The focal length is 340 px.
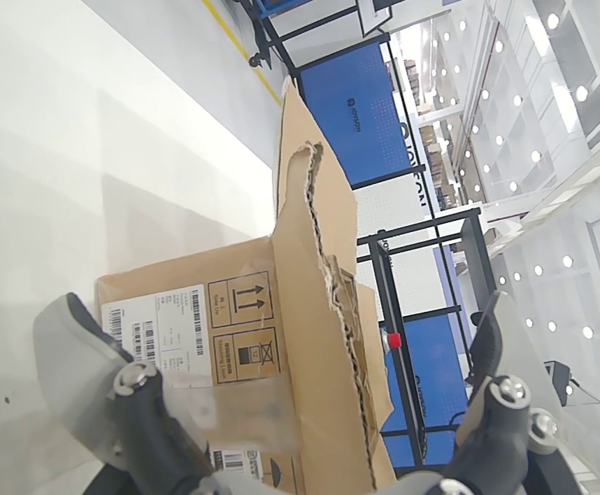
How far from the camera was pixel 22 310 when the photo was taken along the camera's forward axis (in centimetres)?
22.2

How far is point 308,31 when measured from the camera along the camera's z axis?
10.625ft

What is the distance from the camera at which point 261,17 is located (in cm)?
301.1

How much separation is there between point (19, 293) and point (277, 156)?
2.804 meters

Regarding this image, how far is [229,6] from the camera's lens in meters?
2.649

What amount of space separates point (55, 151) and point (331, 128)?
3734 millimetres

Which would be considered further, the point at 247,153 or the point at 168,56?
the point at 168,56

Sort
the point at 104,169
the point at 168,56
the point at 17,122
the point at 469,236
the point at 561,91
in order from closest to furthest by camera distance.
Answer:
the point at 17,122, the point at 104,169, the point at 469,236, the point at 168,56, the point at 561,91

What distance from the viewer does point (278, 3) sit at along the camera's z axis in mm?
3126

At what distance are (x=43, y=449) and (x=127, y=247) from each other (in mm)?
171

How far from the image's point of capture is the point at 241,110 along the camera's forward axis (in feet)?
7.875

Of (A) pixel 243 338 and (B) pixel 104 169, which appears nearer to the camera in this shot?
(A) pixel 243 338

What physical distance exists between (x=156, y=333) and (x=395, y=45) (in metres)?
4.249

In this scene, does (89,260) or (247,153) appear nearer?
(89,260)

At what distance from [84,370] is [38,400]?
17.4 cm

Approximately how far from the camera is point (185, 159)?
448 millimetres

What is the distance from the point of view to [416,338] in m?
3.127

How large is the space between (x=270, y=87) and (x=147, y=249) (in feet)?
10.563

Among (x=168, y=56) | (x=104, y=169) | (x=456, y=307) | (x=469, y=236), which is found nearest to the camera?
(x=104, y=169)

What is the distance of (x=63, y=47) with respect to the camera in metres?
0.307

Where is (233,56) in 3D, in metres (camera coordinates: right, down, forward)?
(-0.463, -1.342, 2.508)

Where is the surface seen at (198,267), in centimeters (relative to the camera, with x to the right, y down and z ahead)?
(-7.1, 1.4, 24.2)

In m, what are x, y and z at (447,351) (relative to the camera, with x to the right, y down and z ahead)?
(1.414, 0.993, 3.024)
